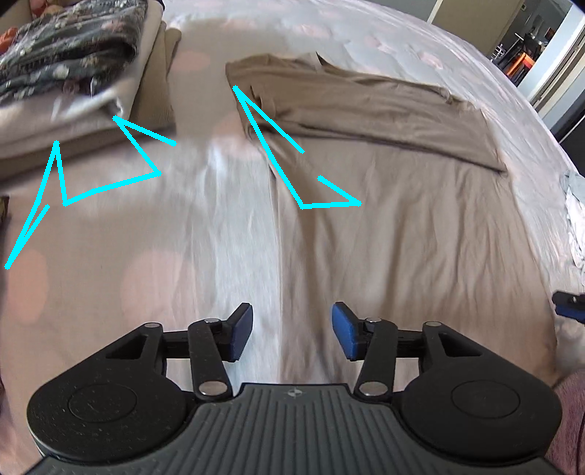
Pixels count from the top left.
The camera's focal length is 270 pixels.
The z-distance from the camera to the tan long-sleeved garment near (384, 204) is 26.2 cm.
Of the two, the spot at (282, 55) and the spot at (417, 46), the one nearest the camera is the spot at (282, 55).
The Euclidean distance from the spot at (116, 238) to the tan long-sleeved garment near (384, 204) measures 25.4 cm.
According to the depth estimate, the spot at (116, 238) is 20.0 cm from the camera.
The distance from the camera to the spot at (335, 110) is 30.6 cm.
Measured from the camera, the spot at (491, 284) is 25.3 cm away.
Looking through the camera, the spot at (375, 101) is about 33.9 cm away.
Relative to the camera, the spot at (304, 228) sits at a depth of 22.9 cm.
